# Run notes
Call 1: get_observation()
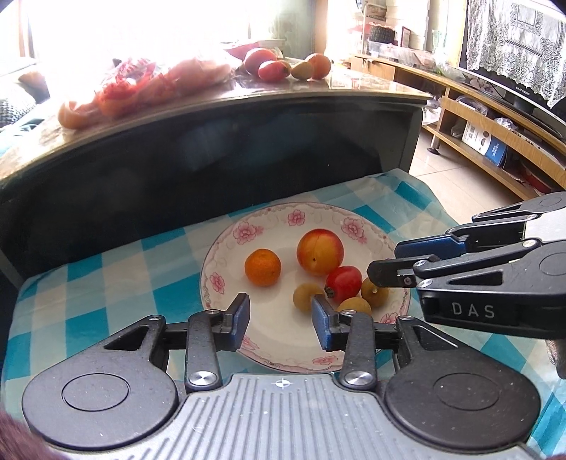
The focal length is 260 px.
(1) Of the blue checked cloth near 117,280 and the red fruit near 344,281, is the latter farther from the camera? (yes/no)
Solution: No.
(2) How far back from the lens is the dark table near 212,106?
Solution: 0.204 metres.
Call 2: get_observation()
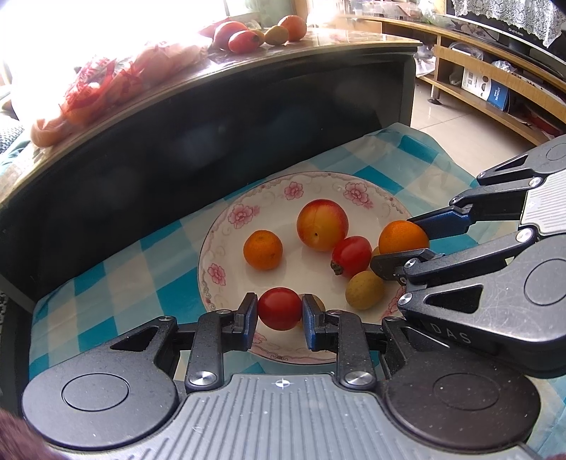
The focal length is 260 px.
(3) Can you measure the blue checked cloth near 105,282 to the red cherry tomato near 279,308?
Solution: 0.214 metres.
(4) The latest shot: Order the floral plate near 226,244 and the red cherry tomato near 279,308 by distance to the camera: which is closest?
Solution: The red cherry tomato.
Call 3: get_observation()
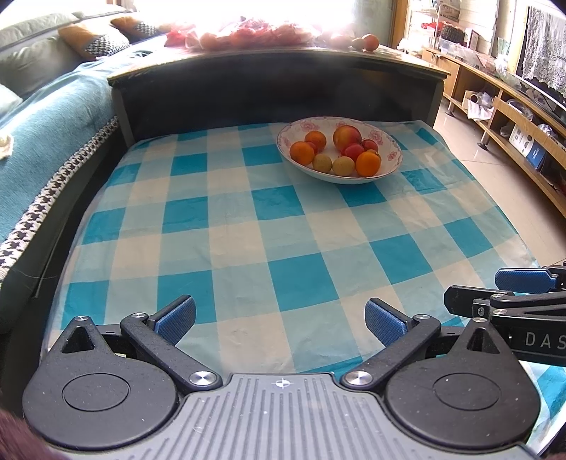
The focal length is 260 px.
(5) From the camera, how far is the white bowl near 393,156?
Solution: 0.331 metres.
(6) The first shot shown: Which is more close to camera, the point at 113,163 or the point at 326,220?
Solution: The point at 113,163.
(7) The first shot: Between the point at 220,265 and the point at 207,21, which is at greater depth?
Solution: The point at 207,21.
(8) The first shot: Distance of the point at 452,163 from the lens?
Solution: 1.007 metres.
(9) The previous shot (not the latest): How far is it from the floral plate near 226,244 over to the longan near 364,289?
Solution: 0.120 metres.
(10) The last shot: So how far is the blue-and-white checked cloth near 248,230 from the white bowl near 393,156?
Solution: 0.224 metres.
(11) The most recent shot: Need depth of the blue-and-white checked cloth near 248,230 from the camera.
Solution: 0.274 metres.
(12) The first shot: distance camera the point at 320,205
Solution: 0.269 metres.
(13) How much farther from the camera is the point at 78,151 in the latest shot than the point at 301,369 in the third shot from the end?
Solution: 0.137 metres.
